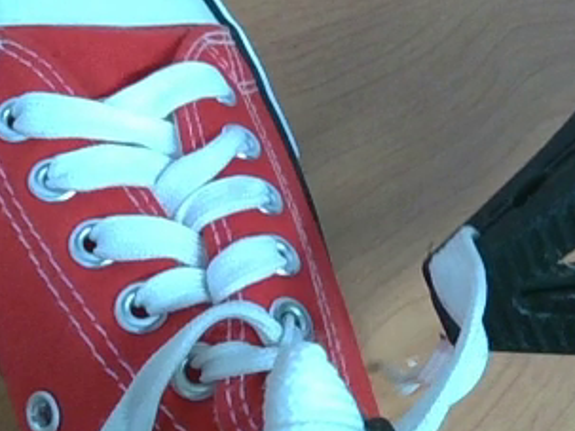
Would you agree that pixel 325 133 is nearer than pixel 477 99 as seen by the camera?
Yes

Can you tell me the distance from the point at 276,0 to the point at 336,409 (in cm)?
20.7

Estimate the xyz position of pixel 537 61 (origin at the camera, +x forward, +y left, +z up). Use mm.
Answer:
(321, -111, 68)

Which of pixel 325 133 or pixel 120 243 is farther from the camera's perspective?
pixel 325 133

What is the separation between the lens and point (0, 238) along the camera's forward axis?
14.6cm

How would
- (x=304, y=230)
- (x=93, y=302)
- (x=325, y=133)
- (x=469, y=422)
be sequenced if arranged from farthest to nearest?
(x=325, y=133) > (x=469, y=422) > (x=304, y=230) > (x=93, y=302)

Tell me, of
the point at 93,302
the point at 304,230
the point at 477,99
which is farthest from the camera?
the point at 477,99

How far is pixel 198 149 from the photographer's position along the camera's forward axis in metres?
0.16

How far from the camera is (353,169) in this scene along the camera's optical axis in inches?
9.65

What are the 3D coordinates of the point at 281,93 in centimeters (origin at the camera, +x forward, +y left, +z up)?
(24.7, 0.2, 4.0)

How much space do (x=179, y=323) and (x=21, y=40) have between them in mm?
72

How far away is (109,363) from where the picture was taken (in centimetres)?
13.3

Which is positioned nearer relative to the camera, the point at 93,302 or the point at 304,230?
the point at 93,302

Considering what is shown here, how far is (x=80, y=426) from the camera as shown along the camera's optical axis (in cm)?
13.1

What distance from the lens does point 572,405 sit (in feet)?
0.79

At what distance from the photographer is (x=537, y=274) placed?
0.13 m

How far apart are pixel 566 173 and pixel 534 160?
0.54 inches

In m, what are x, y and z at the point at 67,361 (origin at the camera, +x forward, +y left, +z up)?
(0.135, 0.039, -0.026)

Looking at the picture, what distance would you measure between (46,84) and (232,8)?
0.369 ft

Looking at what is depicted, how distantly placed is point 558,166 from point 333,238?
0.10 m

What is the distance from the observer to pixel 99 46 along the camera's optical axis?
16.8 centimetres

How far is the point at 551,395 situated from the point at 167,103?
0.16 metres

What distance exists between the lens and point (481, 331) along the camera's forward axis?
0.12 m
